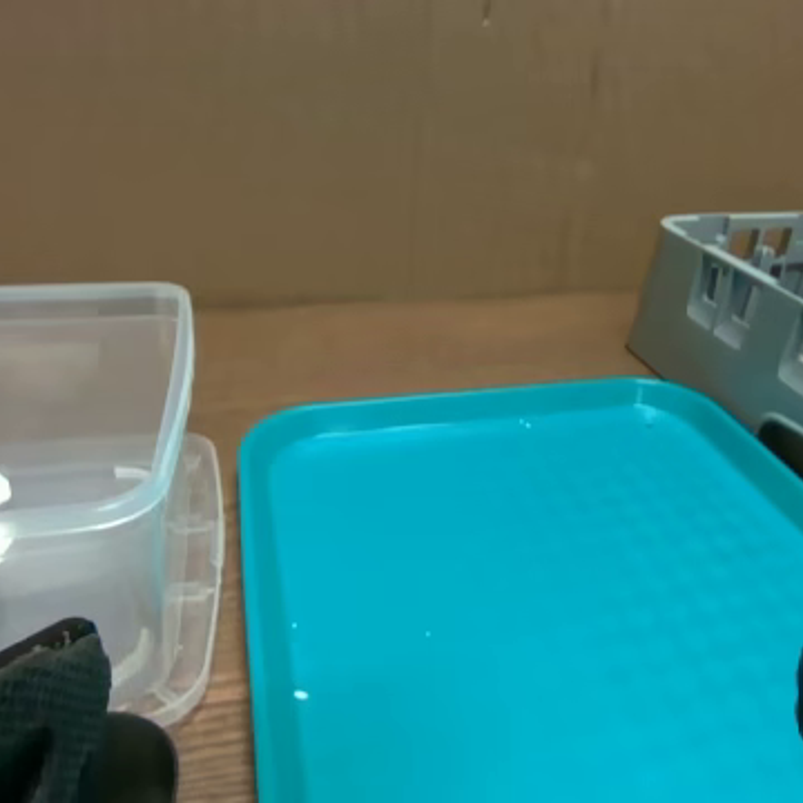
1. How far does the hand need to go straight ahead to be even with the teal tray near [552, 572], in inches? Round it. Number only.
8
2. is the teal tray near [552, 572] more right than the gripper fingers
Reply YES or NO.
YES.
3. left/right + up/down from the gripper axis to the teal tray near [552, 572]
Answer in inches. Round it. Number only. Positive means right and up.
[2, -6]
